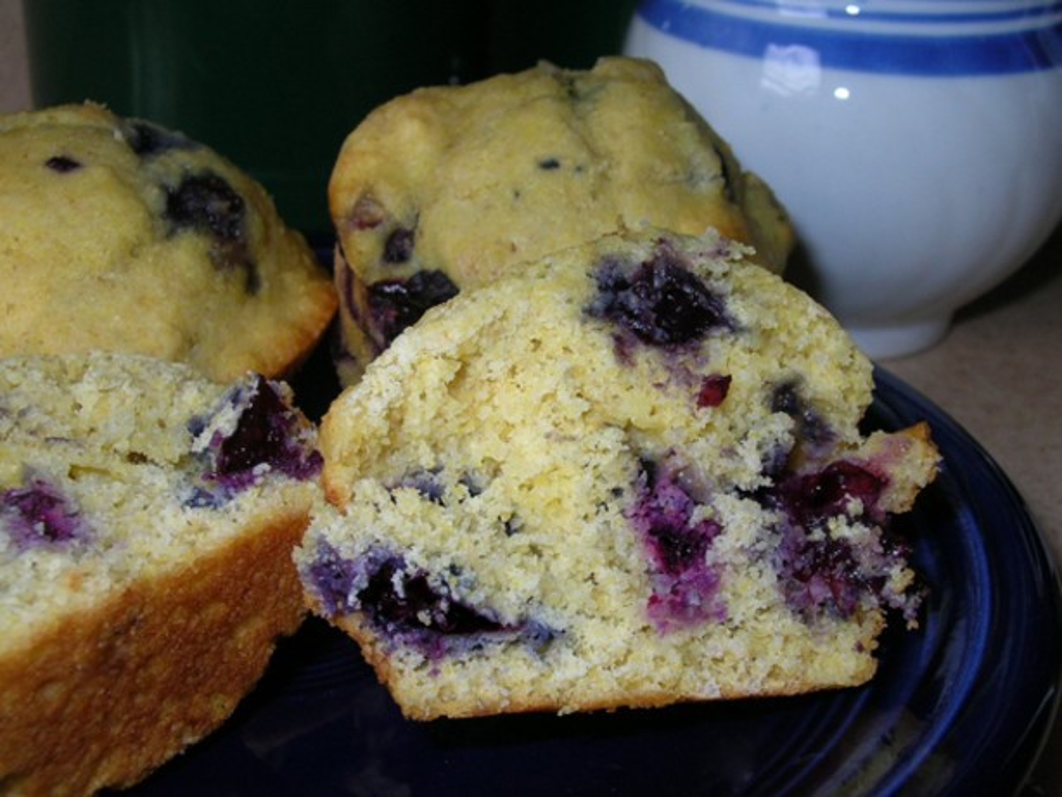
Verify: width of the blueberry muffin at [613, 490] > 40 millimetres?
yes
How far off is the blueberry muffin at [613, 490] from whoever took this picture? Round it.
I'd say 9 inches.
